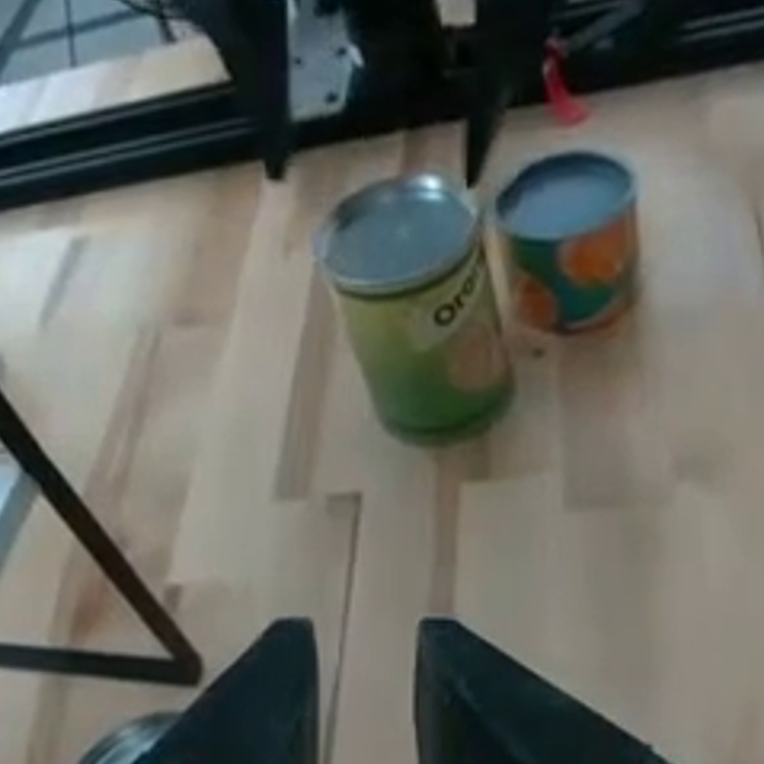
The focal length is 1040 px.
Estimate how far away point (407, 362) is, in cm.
42.9
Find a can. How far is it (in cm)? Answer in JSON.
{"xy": [401, 234], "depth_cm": 41.3}
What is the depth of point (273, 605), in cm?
44.2
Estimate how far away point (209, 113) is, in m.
0.697
